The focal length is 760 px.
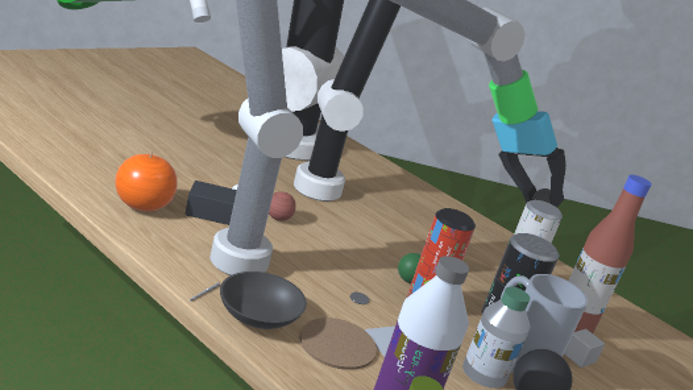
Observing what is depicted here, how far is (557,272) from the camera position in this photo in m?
1.204

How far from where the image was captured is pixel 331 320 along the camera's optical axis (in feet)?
3.013

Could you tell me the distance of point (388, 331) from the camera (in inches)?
36.68

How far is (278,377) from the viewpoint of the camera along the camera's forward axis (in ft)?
2.649

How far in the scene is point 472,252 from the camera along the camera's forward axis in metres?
1.189

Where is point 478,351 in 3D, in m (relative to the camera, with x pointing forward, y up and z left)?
(0.876, -0.181, -0.154)

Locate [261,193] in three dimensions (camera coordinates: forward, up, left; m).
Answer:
(0.924, 0.002, 0.102)

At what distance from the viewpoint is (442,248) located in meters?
0.953

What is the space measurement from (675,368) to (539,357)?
11.75 inches

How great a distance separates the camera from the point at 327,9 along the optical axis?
1258mm

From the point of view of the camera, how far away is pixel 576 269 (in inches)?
40.41

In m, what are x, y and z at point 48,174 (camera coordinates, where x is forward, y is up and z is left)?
(1.071, 0.028, 0.412)

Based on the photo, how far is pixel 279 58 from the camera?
85.2 centimetres
